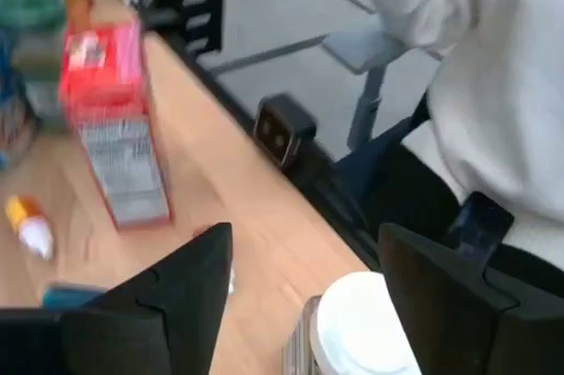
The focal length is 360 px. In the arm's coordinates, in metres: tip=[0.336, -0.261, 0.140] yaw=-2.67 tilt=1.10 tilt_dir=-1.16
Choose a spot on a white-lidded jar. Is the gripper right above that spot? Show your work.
White-lidded jar: pixel (361, 331)
Where the gripper would land: (264, 373)
Error right in the image: about 0.027 m
Error up in the image: about -0.011 m (measured parallel to the ground, though from here the point appears above the landing spot)
Image right, in the arm's axes = (cos(yaw), sin(yaw)) = (cos(-2.67), sin(-2.67)) = (-0.891, -0.454)
Image up, in the arm's axes = (-sin(yaw), cos(yaw)) = (0.454, -0.891)
Move = error right * image right + error up * image up = 0.027 * (-0.891, -0.454) + (-0.011) * (0.454, -0.891) = (-0.029, -0.002) m
Target = tip + move = (0.336, -0.261) + (-0.029, -0.002) = (0.307, -0.263) m
Length of the move = sqrt((-0.029)^2 + (-0.002)^2) = 0.029 m
Lined up (within 0.02 m)? 0.029 >= 0.02, so no
